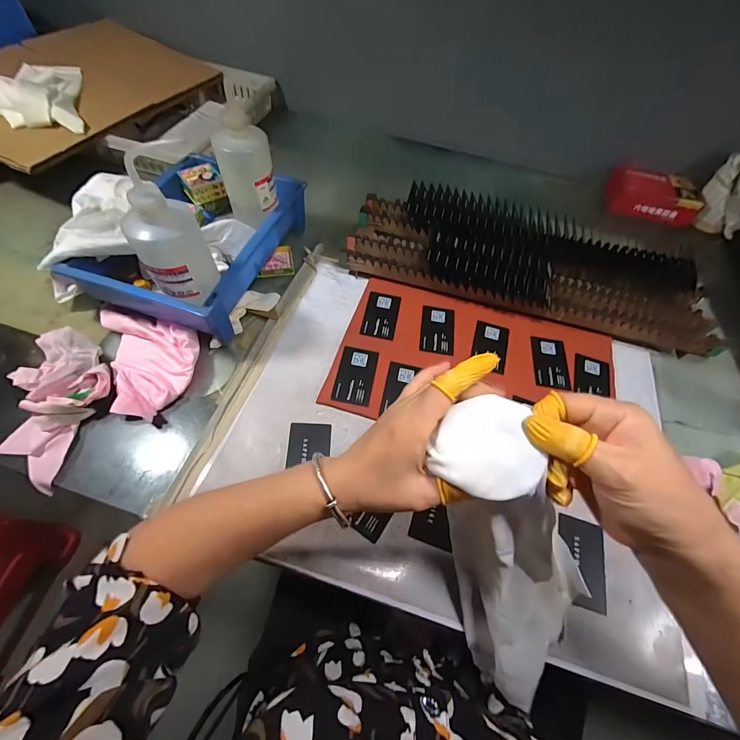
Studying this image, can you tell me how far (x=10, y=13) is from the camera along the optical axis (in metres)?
0.725

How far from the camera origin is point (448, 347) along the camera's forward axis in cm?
50.8

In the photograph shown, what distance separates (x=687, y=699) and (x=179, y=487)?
53.7cm

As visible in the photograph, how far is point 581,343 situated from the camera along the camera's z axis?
1.739ft

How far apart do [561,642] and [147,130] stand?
1.118 m

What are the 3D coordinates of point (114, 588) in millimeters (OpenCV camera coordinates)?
(-170, 146, 232)

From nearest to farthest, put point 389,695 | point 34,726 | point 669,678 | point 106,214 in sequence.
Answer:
point 34,726 → point 389,695 → point 669,678 → point 106,214

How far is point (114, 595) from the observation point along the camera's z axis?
9.03 inches

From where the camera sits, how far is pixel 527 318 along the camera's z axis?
0.549 m

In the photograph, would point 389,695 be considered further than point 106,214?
No

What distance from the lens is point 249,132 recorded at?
1.481 feet

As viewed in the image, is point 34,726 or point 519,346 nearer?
point 34,726

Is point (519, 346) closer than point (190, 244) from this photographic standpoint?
No

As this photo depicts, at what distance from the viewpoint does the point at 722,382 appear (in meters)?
0.530

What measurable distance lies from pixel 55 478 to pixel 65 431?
5.2 centimetres

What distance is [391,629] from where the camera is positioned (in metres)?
0.472

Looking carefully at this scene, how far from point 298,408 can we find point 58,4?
1.094 m

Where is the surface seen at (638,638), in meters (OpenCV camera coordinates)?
(0.268, 0.268, 0.347)

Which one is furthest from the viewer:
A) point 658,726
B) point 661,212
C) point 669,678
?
point 658,726

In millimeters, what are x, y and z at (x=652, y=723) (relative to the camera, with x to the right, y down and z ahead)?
(720, 901, 887)

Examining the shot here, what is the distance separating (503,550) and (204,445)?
13.31 inches

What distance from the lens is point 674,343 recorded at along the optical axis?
515 millimetres

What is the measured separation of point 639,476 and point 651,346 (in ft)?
1.637
